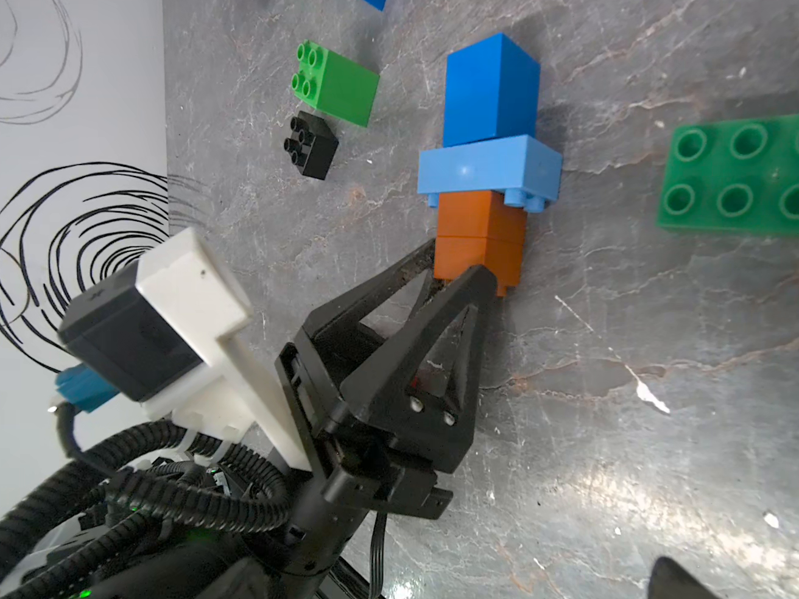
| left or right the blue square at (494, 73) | right |
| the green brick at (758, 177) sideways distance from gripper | 0.093 m right |
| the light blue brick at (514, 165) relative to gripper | 0.023 m right / 0.074 m up / 0.122 m forward |
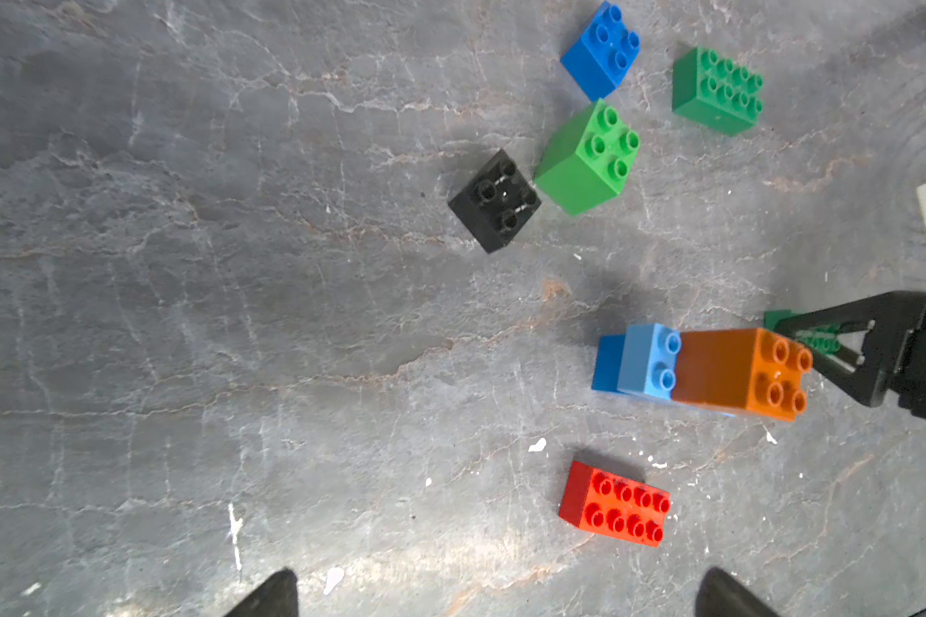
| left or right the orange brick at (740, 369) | right |
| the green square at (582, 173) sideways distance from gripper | 0.044 m right |
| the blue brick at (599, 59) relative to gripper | 0.057 m right / 0.119 m up / 0.205 m forward |
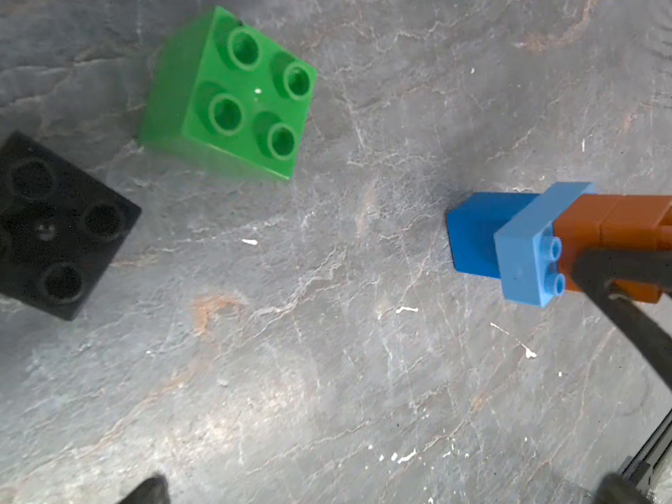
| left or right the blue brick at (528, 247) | right |
